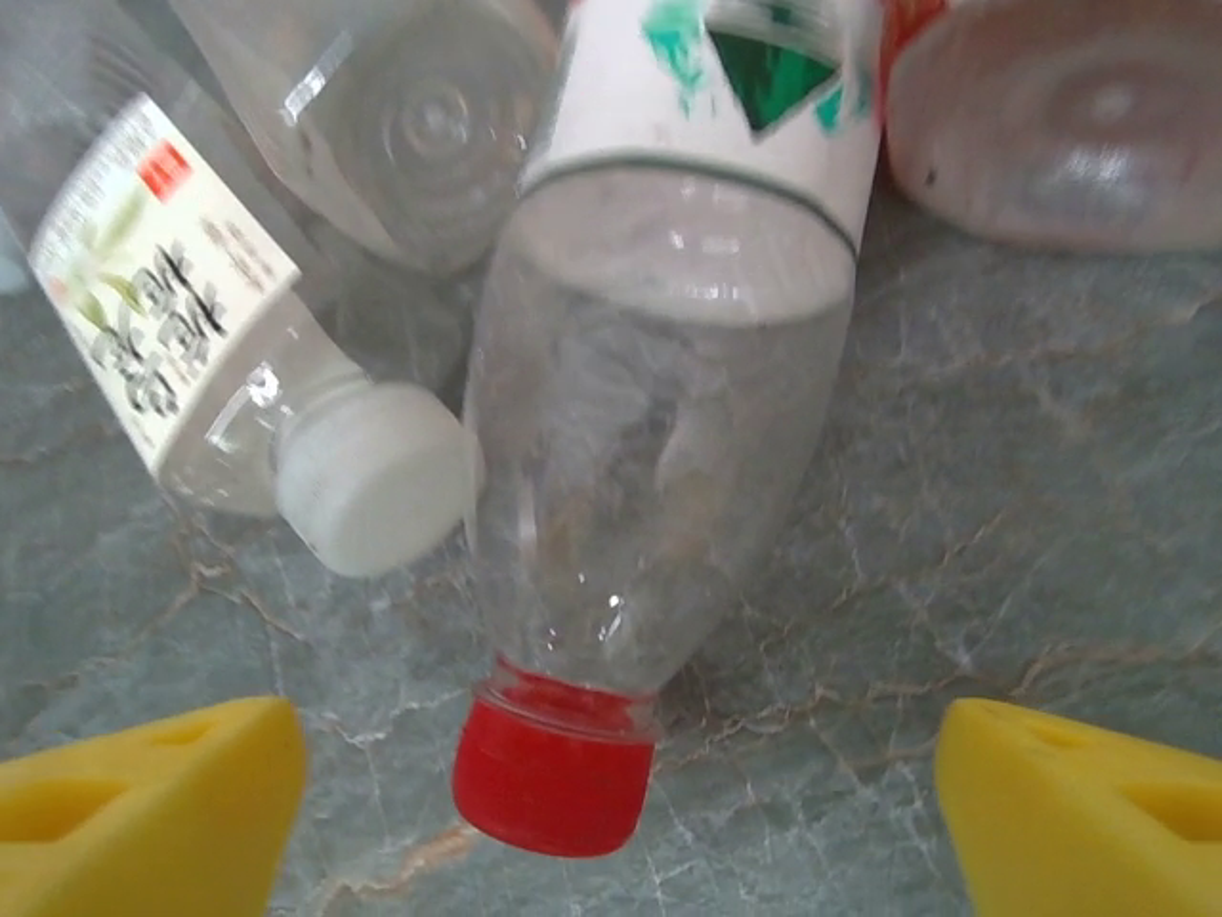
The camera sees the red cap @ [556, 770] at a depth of 0.110 m.
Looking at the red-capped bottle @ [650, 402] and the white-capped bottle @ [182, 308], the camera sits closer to the red-capped bottle.
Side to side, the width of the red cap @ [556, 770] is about 0.030 m.
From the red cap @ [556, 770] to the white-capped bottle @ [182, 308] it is 0.125 m.
